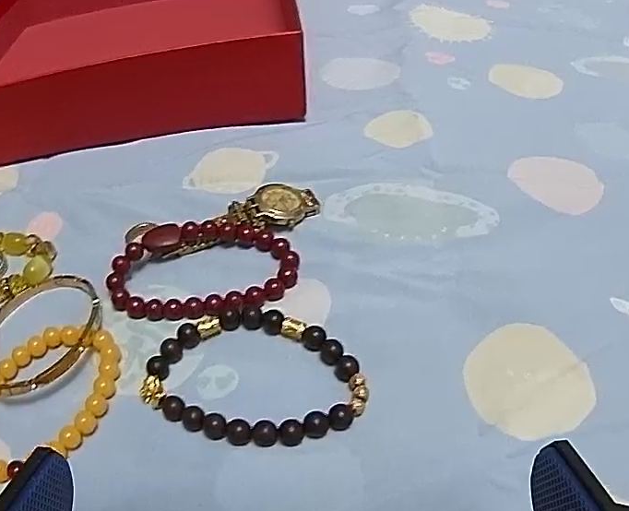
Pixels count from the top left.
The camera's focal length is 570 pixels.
Input: Which has the lower depth value, pixel (543, 17) or pixel (527, 328)?
Output: Pixel (527, 328) sits closer.
Input: Do you think pixel (337, 61) or pixel (319, 313) is closer to the camera?
Output: Pixel (319, 313).
Input: Quick one: depth of pixel (256, 251)? Roughly is fine.
Output: Maybe 0.23m.
Input: How distant is pixel (586, 496) from pixel (527, 328)? Roughly is fine.
Output: I get 0.11m.
Input: Which of pixel (586, 496) and pixel (555, 280) is the camera farther from?
Output: Pixel (555, 280), it's more distant.
